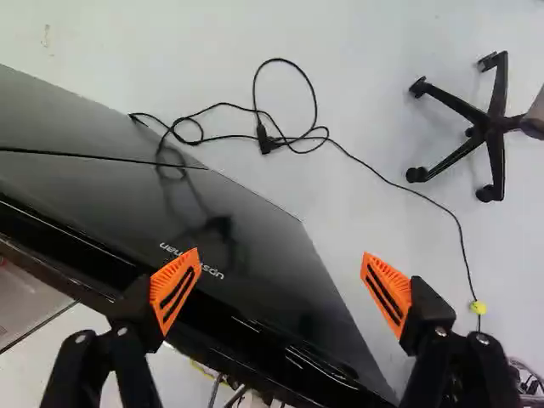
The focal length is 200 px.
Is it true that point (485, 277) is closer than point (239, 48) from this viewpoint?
No

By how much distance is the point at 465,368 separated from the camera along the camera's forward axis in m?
0.100

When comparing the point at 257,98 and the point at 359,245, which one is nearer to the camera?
the point at 257,98

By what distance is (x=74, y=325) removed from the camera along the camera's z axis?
3.295 ft

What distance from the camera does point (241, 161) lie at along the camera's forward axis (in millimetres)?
916

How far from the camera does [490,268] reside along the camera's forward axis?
1.021 m

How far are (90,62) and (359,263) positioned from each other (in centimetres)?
151.2

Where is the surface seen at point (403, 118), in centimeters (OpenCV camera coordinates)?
(55.4, -42.0, 90.1)

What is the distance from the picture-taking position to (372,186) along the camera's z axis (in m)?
0.947

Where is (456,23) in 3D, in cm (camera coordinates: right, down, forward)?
(77.3, -82.5, 83.7)

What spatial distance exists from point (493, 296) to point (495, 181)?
2.118 feet

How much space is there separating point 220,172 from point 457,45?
1189mm

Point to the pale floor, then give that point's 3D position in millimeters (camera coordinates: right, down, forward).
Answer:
(340,221), at (290, 43, 969)

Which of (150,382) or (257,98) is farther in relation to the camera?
(257,98)

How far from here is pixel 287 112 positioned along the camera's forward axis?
0.887m

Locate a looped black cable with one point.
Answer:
(314, 105)

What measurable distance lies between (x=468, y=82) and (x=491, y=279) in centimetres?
98.0

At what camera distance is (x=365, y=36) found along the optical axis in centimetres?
84.4

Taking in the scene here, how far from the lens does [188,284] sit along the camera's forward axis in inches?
6.28
